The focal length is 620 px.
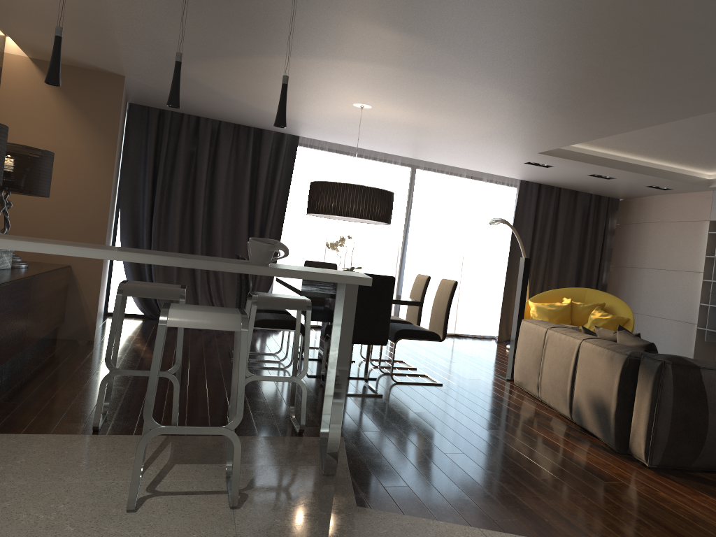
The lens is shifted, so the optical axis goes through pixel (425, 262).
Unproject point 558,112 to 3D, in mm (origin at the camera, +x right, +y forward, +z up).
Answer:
(1126, 5214, 1273)

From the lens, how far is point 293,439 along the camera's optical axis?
355cm

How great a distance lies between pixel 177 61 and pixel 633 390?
10.8 feet

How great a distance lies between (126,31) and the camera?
14.5 ft

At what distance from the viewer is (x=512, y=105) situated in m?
5.19

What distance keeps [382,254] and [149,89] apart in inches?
151

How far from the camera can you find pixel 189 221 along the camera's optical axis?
7.57 m

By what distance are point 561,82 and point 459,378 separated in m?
3.02

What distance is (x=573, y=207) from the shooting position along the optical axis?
9968mm

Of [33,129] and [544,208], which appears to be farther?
[544,208]

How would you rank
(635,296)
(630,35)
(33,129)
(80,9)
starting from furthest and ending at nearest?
(635,296) → (33,129) → (80,9) → (630,35)

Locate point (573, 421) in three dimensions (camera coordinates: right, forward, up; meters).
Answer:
(1.16, 4.82, -1.25)

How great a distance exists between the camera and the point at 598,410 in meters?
4.29

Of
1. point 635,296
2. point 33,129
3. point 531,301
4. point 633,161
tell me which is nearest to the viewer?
point 33,129

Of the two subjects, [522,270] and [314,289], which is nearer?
[314,289]

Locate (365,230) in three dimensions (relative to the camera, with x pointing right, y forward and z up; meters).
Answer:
(-0.86, 8.78, 0.46)

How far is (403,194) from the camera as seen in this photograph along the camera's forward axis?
29.5ft

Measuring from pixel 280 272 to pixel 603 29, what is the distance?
2.19 metres

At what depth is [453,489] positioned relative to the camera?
10.1 feet

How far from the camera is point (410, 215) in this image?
9.10 metres

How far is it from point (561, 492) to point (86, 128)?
5164 mm

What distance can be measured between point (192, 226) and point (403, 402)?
4129mm

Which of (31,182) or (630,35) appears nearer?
(630,35)
